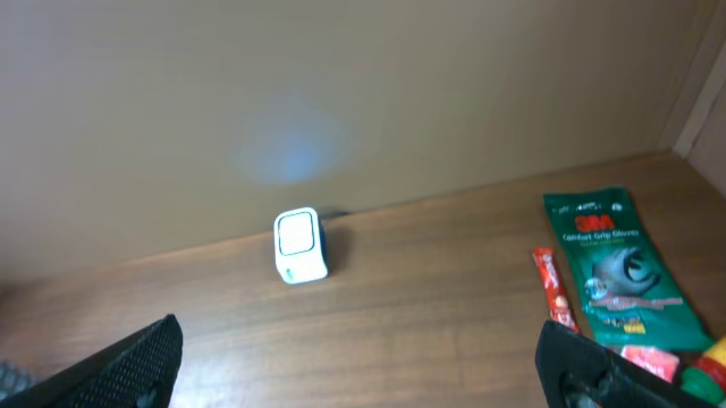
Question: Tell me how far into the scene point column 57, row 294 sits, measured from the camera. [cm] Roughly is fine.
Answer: 88

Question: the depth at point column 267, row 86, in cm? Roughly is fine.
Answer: 59

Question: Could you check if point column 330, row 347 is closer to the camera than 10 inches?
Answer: No

